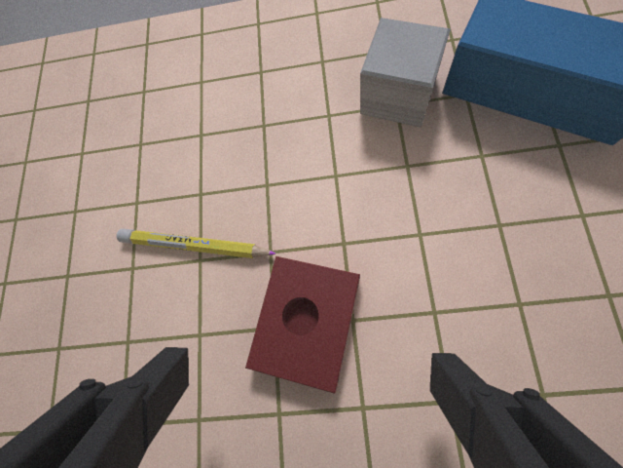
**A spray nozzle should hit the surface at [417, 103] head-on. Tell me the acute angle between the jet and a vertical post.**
90 degrees

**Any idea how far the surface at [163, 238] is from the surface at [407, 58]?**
175 mm

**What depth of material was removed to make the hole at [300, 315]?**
9 mm

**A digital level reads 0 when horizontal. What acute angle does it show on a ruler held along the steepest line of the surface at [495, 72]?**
90 degrees

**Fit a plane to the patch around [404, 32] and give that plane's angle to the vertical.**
90 degrees

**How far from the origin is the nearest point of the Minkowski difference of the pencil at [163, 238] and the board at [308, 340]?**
4 mm

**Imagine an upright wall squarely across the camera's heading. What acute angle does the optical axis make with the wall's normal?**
72 degrees

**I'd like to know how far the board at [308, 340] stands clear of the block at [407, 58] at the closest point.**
103 mm

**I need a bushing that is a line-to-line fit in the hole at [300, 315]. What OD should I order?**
20 mm

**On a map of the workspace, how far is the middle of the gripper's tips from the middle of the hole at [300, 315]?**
26 mm

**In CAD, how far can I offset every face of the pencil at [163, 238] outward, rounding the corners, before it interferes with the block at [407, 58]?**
106 mm

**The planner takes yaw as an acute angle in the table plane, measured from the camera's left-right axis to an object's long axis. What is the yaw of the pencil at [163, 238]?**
9 degrees

